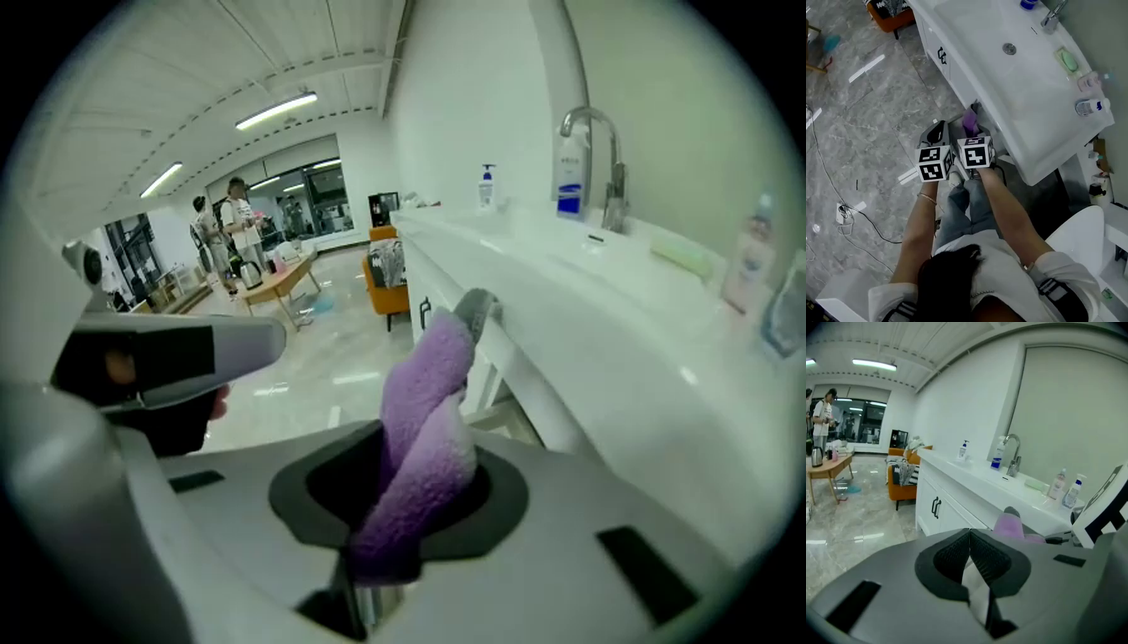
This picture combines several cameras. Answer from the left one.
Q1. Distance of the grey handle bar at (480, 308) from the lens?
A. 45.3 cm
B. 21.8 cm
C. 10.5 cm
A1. C

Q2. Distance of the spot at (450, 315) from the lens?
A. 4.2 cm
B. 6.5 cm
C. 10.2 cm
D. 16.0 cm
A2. C

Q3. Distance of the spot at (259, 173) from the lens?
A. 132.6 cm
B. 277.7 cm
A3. B

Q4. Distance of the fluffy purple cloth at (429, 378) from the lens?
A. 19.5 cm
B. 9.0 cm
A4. B

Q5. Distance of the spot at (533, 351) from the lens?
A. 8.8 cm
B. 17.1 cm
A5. A

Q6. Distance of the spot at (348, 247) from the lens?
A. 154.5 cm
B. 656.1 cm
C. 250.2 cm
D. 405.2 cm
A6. D

